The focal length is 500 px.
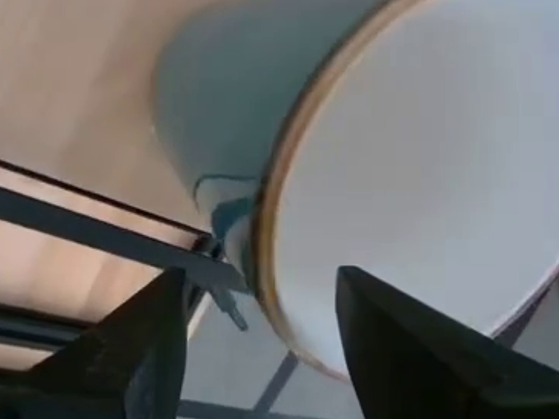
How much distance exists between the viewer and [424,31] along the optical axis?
9.9 centimetres

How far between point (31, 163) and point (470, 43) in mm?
148

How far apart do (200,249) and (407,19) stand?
0.507 ft

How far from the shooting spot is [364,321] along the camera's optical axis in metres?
0.092

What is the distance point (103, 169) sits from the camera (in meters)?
0.188

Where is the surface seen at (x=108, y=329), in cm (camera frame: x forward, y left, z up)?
(7.3, 2.6, -1.8)

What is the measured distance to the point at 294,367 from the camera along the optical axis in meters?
1.852

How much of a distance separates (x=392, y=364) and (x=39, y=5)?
0.499ft

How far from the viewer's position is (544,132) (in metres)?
0.129

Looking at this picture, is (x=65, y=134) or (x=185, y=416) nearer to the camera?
(x=65, y=134)

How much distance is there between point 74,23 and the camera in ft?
0.531

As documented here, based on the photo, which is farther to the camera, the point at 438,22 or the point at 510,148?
the point at 510,148

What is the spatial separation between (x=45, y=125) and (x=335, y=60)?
123mm

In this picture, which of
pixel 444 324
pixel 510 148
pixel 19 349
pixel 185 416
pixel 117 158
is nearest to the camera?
pixel 444 324

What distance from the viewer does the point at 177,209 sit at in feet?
0.695

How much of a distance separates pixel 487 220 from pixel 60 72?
143 mm

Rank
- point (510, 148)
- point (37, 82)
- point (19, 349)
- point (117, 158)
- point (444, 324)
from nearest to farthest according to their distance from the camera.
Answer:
point (444, 324)
point (510, 148)
point (37, 82)
point (117, 158)
point (19, 349)

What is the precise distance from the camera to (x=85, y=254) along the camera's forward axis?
354mm

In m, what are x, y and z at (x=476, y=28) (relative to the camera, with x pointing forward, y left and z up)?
(0.104, -0.039, 0.036)

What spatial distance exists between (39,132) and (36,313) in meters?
0.230

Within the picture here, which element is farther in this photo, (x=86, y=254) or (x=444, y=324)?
(x=86, y=254)

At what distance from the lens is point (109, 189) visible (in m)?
0.193

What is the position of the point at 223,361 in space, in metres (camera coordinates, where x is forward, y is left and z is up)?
(1.662, 0.191, -0.507)
